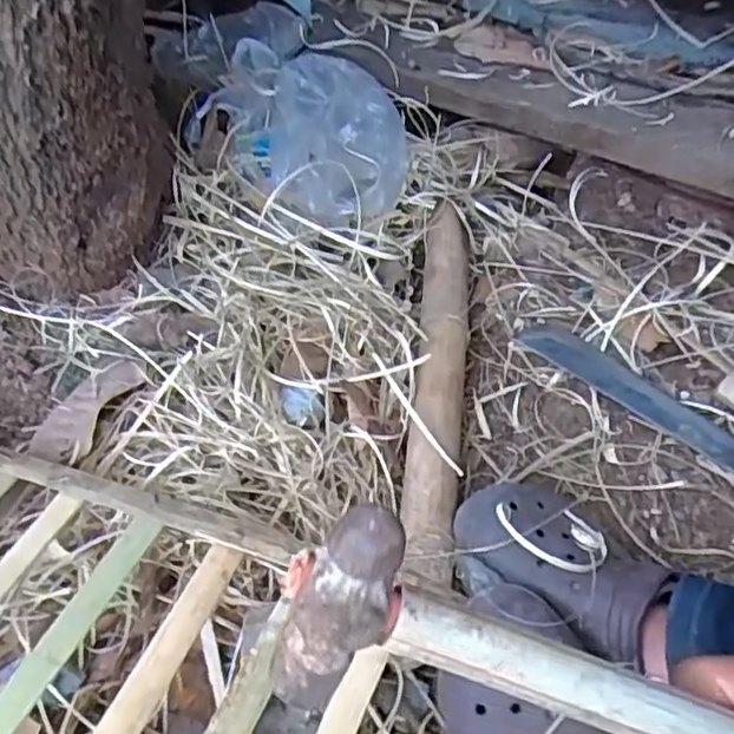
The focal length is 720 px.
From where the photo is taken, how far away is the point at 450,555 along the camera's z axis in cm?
53.1

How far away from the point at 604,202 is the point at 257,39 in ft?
1.54

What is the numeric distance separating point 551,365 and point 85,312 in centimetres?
46.3

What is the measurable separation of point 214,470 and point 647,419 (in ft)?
1.33

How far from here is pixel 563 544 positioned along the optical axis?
1.733 feet

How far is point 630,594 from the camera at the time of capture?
47.8 centimetres

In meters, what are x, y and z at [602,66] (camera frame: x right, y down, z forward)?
(0.279, -0.356, 0.852)

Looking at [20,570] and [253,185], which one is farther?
[253,185]

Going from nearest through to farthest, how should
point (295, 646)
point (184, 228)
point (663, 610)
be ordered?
point (295, 646)
point (663, 610)
point (184, 228)

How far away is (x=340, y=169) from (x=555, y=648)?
0.56 meters

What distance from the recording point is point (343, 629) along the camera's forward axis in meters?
0.26

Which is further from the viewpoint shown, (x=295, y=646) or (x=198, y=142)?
(x=198, y=142)

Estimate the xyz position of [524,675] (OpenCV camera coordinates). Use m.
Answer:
(0.059, 0.116, 0.272)

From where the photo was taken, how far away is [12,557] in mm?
503

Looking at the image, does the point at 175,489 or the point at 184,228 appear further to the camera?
the point at 184,228

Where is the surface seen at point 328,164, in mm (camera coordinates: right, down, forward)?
(-39, -206, 731)

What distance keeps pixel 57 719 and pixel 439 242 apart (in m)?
0.53

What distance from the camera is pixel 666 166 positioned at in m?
0.77

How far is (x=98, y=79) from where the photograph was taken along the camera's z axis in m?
0.58

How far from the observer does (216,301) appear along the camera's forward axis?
0.69 m

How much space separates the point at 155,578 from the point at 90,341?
10.12 inches

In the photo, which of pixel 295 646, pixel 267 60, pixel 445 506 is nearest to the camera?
pixel 295 646

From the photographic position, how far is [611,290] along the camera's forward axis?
2.563 ft
